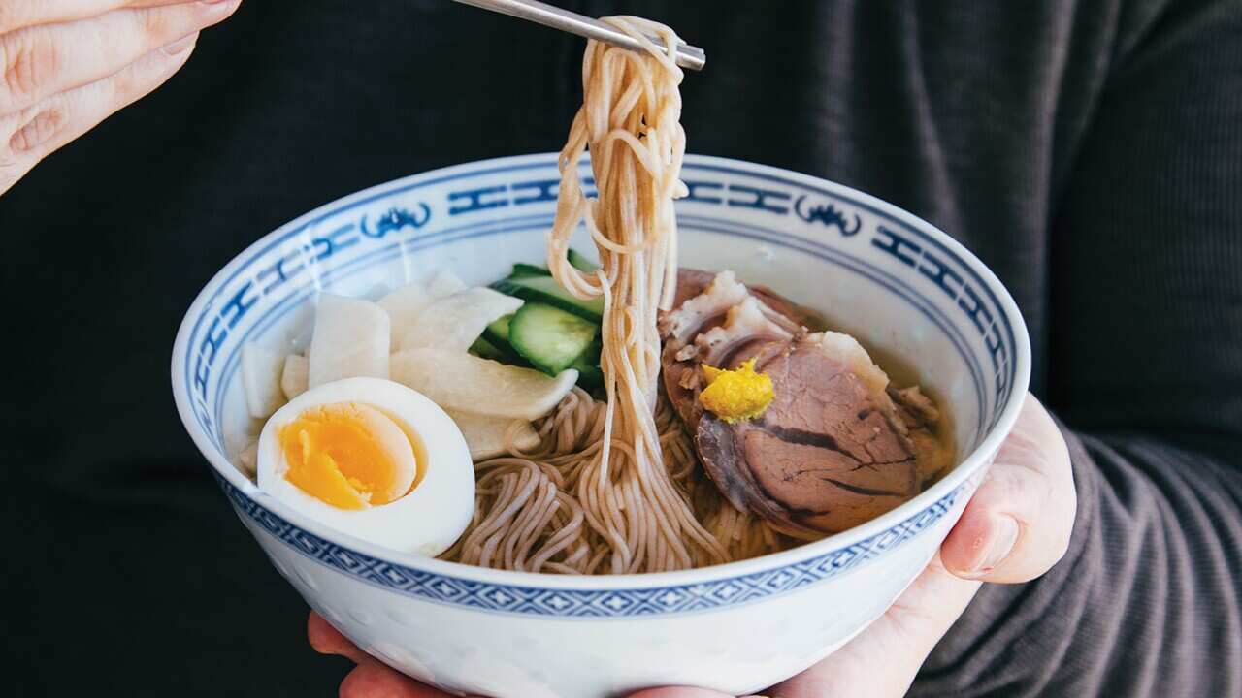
the meat slice at pixel (806, 419) size along longest axis: 0.072 m
the boiled egg at pixel (371, 464) size along longest axis: 0.050 m
the meat slice at pixel (806, 419)_width: 0.049 m
the boiled egg at pixel (371, 464) physical width: 0.035 m
depth to the white radish slice at pixel (481, 384): 0.333 m
viewer distance to the cucumber slice at pixel (551, 296): 0.353 m
